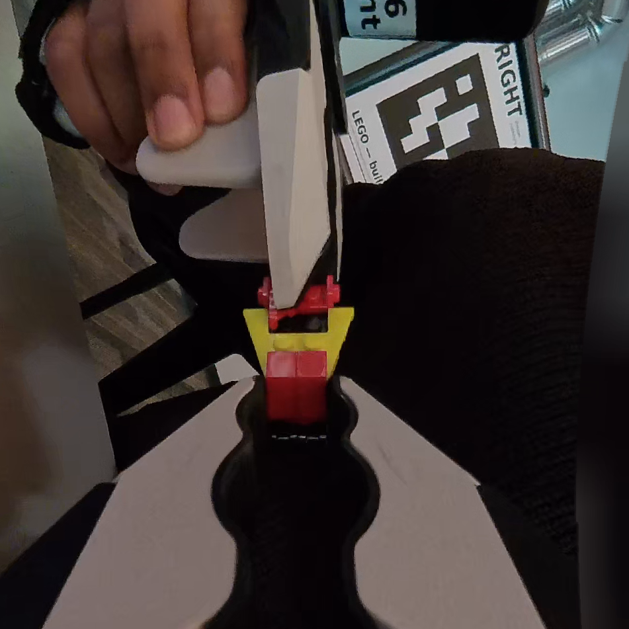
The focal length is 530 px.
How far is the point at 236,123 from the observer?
177 millimetres

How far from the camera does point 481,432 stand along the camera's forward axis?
0.239 m

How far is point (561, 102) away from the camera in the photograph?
118.72 inches

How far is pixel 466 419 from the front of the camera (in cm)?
24.6

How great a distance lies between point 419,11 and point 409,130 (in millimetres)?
622

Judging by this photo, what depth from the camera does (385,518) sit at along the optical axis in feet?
0.267

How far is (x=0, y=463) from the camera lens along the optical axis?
0.599 ft

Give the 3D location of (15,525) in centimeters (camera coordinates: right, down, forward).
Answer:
(-10.5, 7.5, 17.4)

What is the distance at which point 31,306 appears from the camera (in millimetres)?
255

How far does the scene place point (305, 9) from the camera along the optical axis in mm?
168

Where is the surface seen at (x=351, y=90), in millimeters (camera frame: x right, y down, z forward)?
(50, -292, 824)

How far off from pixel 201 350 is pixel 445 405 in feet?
0.941

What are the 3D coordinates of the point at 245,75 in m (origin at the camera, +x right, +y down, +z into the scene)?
(-0.021, -0.069, 0.183)

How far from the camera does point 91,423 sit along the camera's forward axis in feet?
0.825
